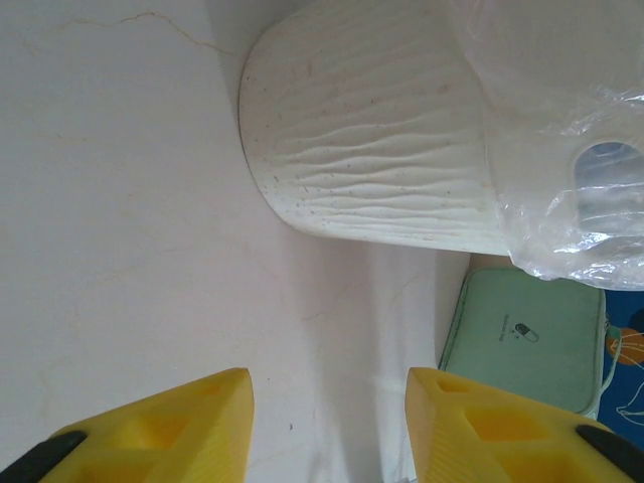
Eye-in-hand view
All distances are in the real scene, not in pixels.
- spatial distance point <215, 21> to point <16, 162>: 0.186 metres.
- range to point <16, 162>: 0.216 metres.
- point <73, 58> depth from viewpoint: 0.237 metres.
